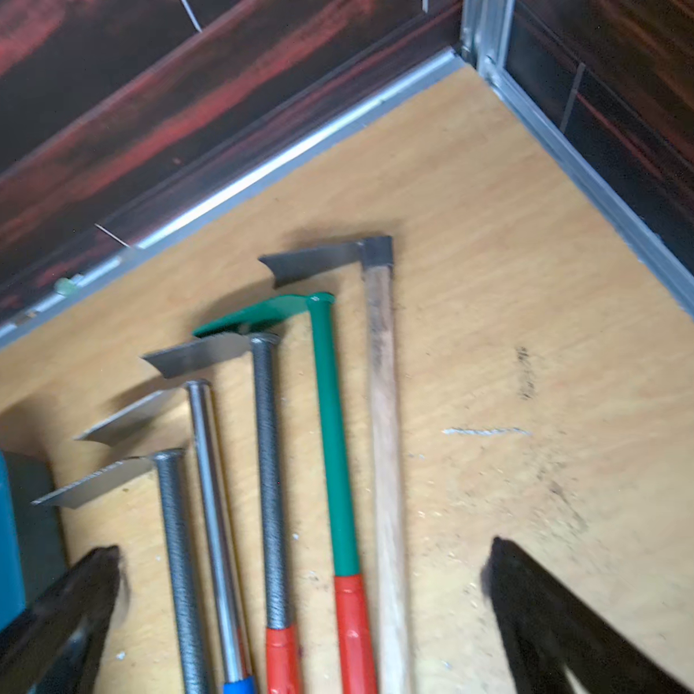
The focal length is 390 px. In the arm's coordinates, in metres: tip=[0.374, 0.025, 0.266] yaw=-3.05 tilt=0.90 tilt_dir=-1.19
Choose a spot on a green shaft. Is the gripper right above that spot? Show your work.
Green shaft: at (341, 514)
Going straight down, the gripper lands at: (396, 531)
Offset right in the picture ≈ -0.042 m
Offset up in the picture ≈ 0.011 m
Picture right, in the arm's axes = (cos(yaw), sin(yaw)) = (cos(-3.05), sin(-3.05)) = (-0.996, -0.091)
Picture up, in the arm's axes = (-sin(yaw), cos(yaw)) = (0.091, -0.996)
Move = offset right × picture right + offset up × picture up = -0.042 × (-0.996, -0.091) + 0.011 × (0.091, -0.996) = (0.043, -0.007) m
Target = tip + move = (0.374, 0.025) + (0.043, -0.007) = (0.417, 0.018) m
Length of the move = √(0.043² + (-0.007)²) = 0.044 m
Lined up (within 0.02 m)? 0.044 ≥ 0.02, so no
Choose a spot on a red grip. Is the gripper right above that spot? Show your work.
Red grip: at (357, 656)
Going straight down, the gripper lands at: (396, 531)
Offset right in the picture ≈ -0.035 m
Offset up in the picture ≈ -0.079 m
Picture right, in the arm's axes = (cos(yaw), sin(yaw)) = (cos(-3.05), sin(-3.05)) = (-0.996, -0.091)
Picture up, in the arm's axes = (-sin(yaw), cos(yaw)) = (0.091, -0.996)
Move = offset right × picture right + offset up × picture up = -0.035 × (-0.996, -0.091) + (-0.079) × (0.091, -0.996) = (0.028, 0.082) m
Target = tip + move = (0.374, 0.025) + (0.028, 0.082) = (0.402, 0.107) m
Length of the move = √(0.028² + 0.082²) = 0.087 m
Lined up (within 0.02 m)? 0.087 ≥ 0.02, so no
